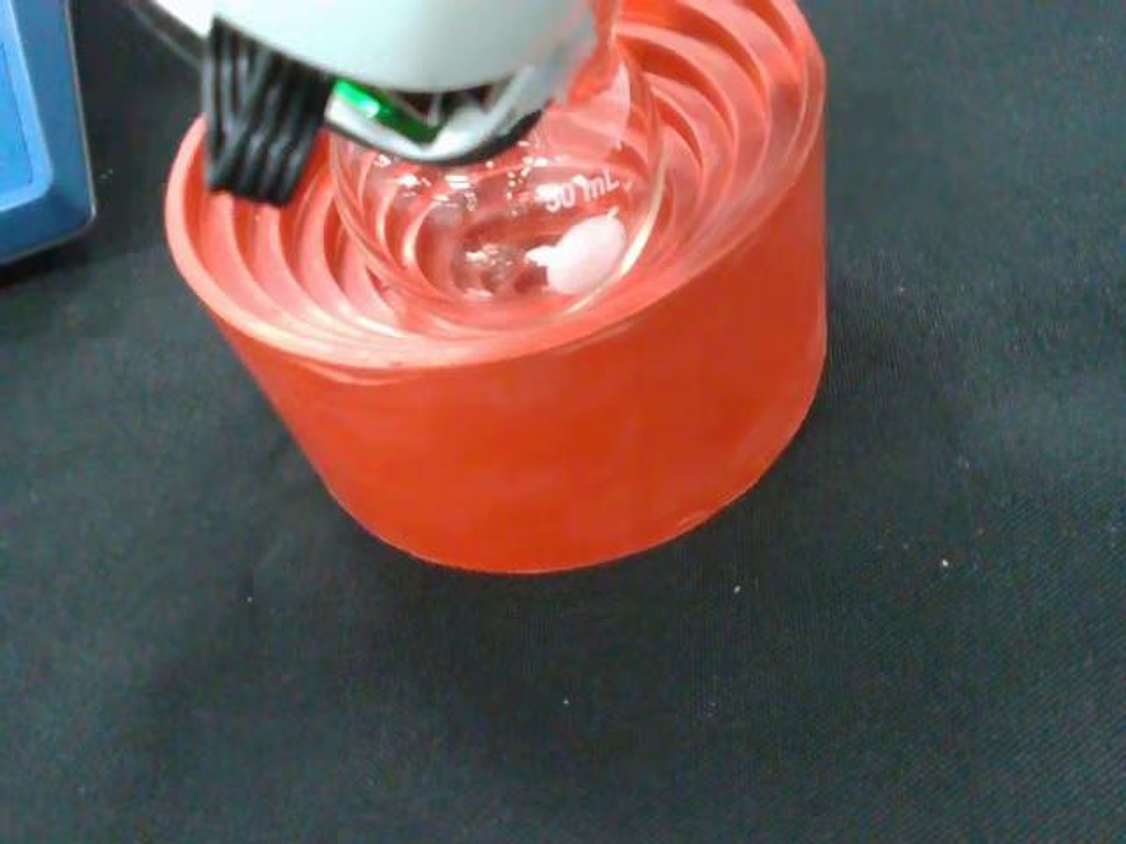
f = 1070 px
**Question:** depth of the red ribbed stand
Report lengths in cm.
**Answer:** 13.5 centimeters

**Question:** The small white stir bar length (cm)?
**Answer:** 1.3 centimeters

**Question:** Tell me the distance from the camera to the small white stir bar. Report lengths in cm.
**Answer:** 15.0 centimeters

